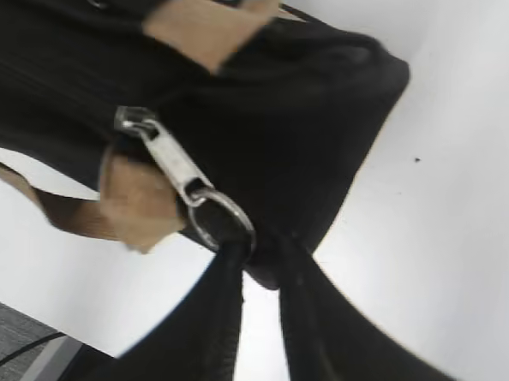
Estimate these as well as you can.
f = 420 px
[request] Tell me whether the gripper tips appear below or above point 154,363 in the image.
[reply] above
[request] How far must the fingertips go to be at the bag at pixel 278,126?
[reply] ~158 millimeters
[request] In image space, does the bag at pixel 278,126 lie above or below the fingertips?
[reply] above
